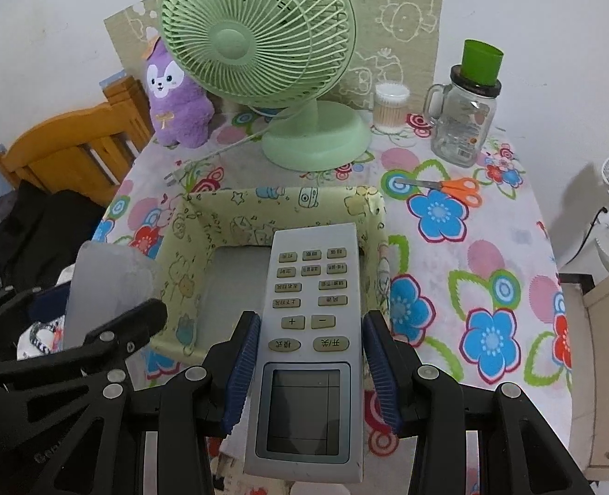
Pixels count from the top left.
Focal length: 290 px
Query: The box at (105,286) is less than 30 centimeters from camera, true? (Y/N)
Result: Y
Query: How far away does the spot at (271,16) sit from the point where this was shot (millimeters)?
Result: around 178 millimeters
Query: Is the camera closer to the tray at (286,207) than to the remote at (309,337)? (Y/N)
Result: N
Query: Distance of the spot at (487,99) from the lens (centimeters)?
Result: around 26.7 centimeters
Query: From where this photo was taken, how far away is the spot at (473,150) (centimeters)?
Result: around 33.2 centimeters
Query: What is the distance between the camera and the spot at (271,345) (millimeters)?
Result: around 112 millimeters
